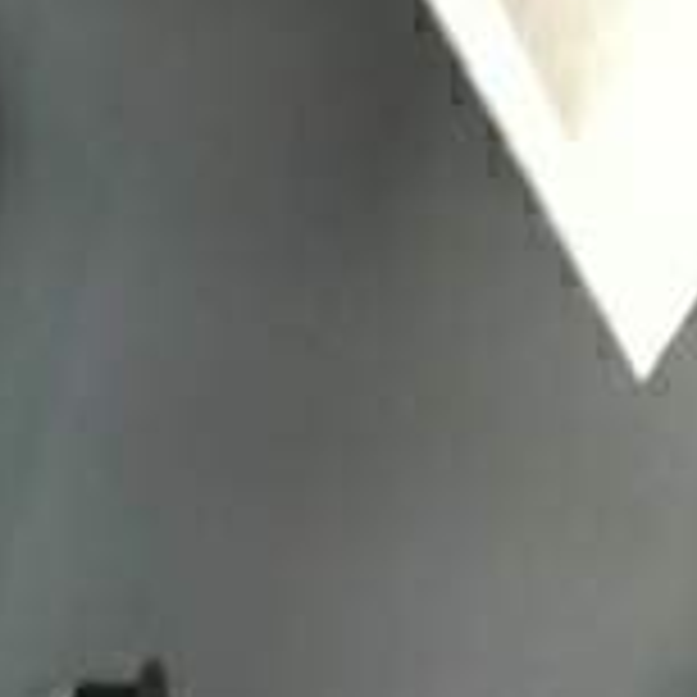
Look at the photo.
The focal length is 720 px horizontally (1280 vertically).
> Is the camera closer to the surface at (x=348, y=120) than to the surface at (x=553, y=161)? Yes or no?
no
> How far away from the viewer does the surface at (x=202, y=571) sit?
15.4cm
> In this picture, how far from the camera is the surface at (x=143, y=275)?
14.1cm
